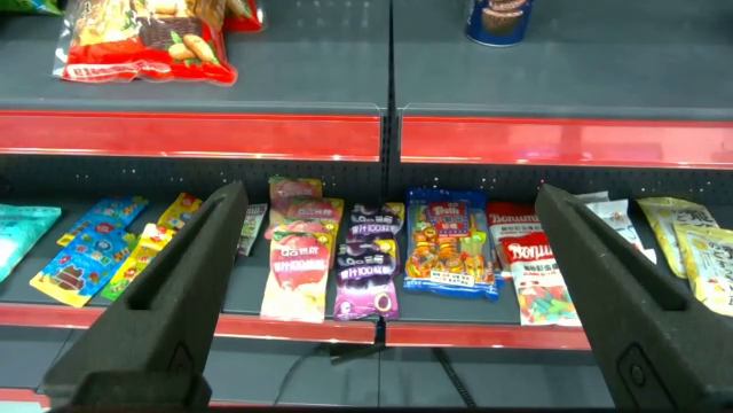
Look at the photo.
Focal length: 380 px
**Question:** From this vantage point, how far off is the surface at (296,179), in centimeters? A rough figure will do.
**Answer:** 80 centimeters

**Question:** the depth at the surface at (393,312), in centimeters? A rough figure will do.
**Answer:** 63 centimeters

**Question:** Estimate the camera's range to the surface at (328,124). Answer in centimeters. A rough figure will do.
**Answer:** 34 centimeters

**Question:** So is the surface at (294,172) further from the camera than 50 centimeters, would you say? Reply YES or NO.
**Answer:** YES

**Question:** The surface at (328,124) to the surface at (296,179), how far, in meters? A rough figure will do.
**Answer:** 0.48 meters

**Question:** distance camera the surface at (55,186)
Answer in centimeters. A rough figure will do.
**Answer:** 89 centimeters

